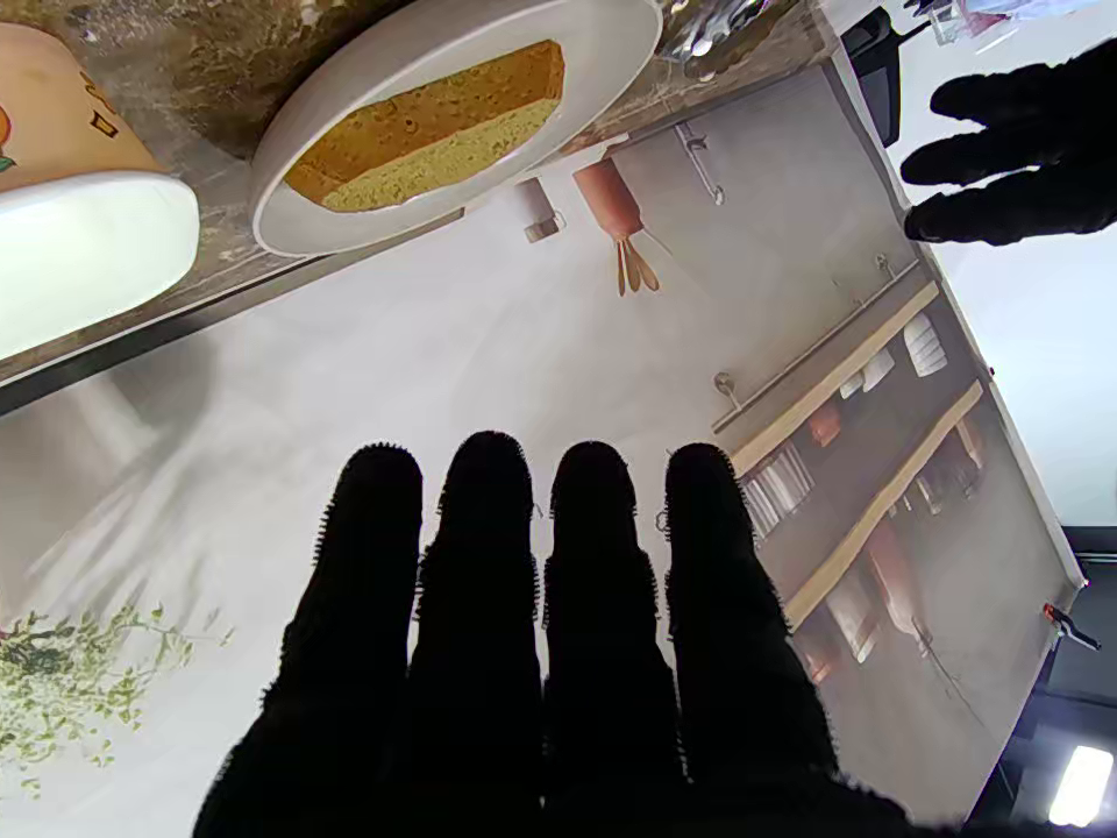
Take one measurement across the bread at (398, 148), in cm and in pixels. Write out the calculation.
Actual size ≈ 16.2 cm
Edge pixels: (294, 187), (561, 89)
Apparent size = √((561 − 294)² + (187 − 89)²) = 284 px
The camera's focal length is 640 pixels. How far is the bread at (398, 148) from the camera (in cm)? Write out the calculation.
Distance from the camera = focal length × actual size ÷ apparent size = 640 × 16.2 ÷ 284 = 36.5 cm
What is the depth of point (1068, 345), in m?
2.07
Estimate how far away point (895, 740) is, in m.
0.86
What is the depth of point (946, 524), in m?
1.00
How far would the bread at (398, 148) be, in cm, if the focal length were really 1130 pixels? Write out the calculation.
Distance from the camera = focal length × actual size ÷ apparent size = 1130 × 16.2 ÷ 284 = 64.5 cm
